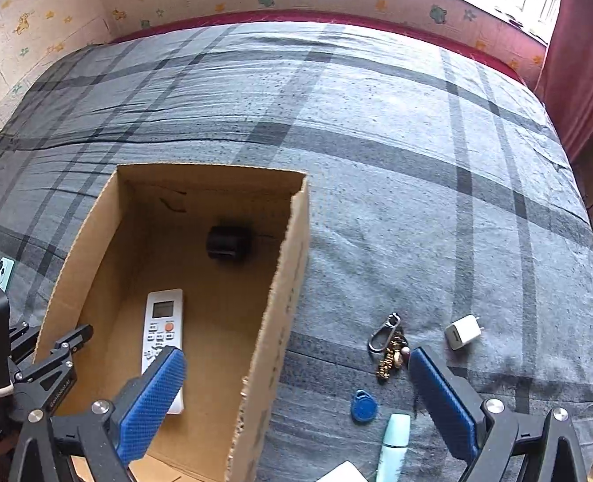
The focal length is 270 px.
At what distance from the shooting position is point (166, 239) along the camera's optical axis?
32.5 centimetres

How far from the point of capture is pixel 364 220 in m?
0.33

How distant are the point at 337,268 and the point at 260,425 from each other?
7.12 inches

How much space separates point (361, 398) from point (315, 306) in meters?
0.11

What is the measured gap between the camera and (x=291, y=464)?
200mm

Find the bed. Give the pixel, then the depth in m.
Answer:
(393, 148), 0.385 m

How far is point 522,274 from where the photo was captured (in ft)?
0.92

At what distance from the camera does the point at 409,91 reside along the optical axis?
18.34 inches

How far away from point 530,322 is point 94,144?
830 mm

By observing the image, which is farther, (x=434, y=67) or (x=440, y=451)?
(x=434, y=67)

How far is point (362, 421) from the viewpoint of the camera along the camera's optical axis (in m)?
0.22

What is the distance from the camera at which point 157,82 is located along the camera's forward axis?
0.54 meters

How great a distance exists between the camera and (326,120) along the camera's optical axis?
16.42 inches

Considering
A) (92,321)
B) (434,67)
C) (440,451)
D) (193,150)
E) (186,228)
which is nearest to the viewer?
(440,451)

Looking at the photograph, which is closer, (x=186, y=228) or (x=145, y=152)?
(x=186, y=228)

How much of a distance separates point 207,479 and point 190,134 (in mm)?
495

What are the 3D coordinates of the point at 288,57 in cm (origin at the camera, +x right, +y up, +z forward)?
(-2.0, 42.6, 53.1)

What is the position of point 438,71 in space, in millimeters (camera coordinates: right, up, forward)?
(337, 423, 506)
